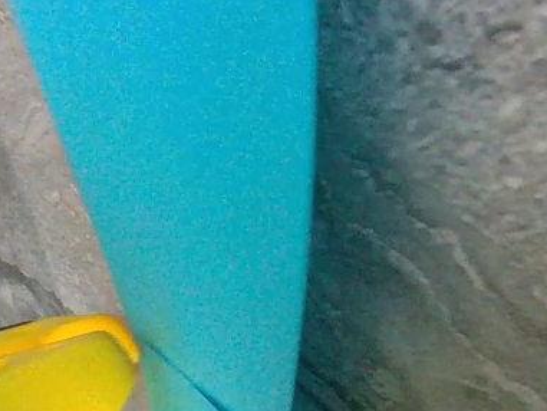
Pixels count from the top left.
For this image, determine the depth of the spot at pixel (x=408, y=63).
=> Around 6.4 cm.
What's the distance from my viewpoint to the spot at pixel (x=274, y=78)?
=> Around 7.7 cm.
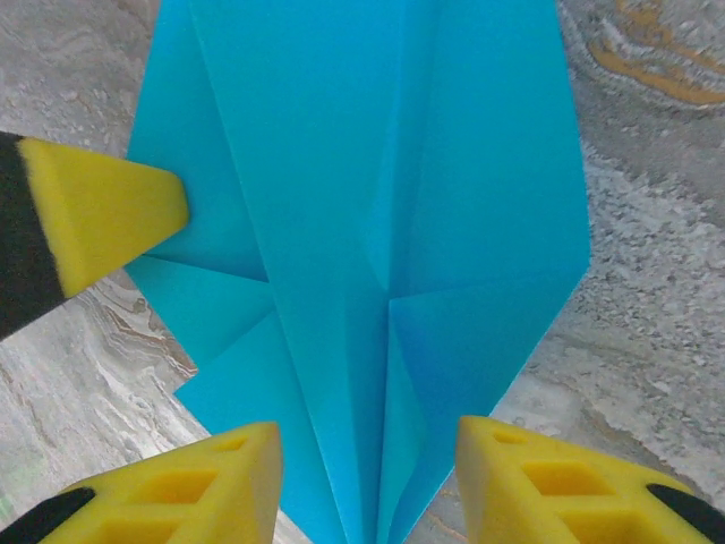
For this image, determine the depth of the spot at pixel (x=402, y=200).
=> Around 10.3 cm.
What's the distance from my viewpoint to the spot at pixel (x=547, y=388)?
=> Around 11.0 cm.
